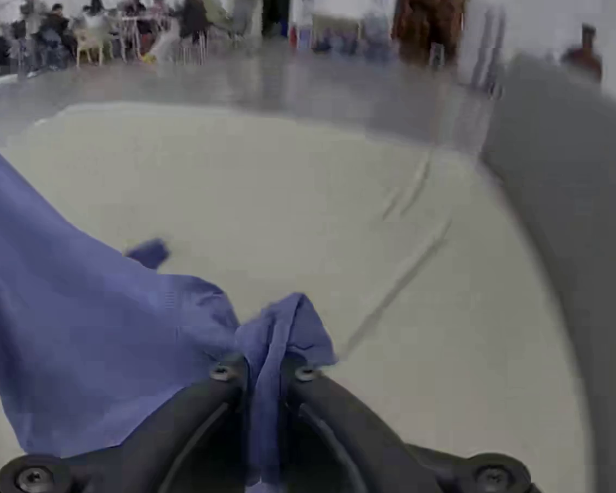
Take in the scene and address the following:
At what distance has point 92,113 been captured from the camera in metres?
1.146

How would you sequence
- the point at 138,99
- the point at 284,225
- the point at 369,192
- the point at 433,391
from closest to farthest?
the point at 433,391
the point at 284,225
the point at 369,192
the point at 138,99

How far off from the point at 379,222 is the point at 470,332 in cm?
44.9

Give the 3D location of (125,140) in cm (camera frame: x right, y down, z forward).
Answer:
(-70.3, -40.9, 100.5)

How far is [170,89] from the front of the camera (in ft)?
10.550

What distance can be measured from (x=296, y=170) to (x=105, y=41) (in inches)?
202.39

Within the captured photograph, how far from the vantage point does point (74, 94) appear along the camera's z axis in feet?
8.704

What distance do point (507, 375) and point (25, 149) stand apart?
173.4 cm

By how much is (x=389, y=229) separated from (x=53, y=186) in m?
1.078

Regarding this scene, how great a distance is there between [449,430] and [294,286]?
460 mm

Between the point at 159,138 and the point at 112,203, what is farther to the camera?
the point at 159,138

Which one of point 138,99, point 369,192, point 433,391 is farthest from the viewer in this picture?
point 138,99

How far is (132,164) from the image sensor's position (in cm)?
89.7

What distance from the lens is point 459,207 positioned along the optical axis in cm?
126.3

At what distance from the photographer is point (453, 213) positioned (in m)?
1.202

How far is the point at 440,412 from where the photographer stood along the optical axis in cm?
54.1

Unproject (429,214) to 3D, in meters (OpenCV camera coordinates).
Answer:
(0.469, -0.114, 1.137)

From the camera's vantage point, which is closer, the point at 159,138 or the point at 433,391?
the point at 433,391

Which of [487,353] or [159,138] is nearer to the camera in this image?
[487,353]

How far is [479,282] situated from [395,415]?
0.556 m

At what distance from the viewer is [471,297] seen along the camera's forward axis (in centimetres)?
82.8

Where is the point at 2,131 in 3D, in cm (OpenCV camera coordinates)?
(-280.0, -103.7, 174.3)

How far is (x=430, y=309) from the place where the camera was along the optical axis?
75.4 cm
